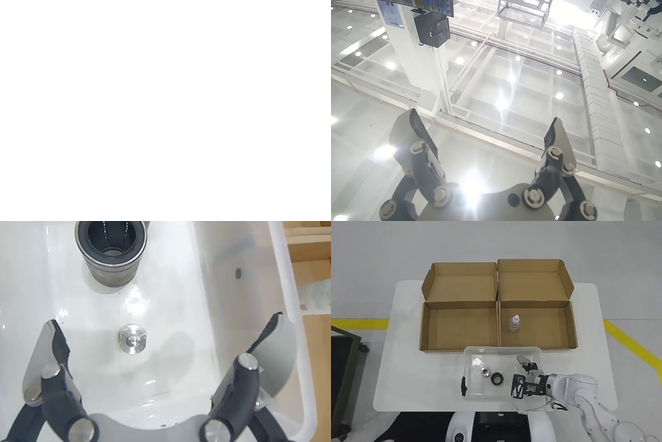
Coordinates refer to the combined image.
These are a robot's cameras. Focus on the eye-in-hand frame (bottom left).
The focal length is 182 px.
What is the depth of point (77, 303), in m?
0.186
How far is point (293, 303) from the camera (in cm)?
12.2
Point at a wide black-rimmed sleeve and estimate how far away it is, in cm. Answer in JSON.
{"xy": [111, 243], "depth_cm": 18.0}
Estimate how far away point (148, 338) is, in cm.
19.8
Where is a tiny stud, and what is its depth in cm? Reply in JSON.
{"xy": [132, 337], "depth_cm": 19.3}
